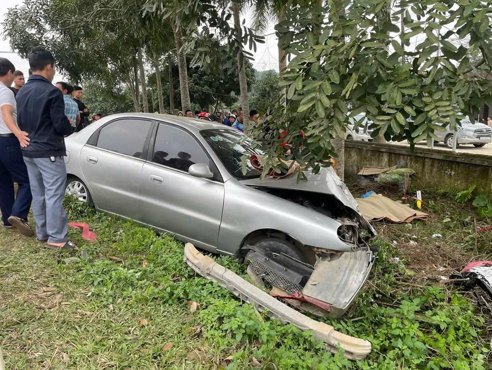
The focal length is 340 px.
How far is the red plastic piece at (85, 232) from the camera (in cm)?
372.9
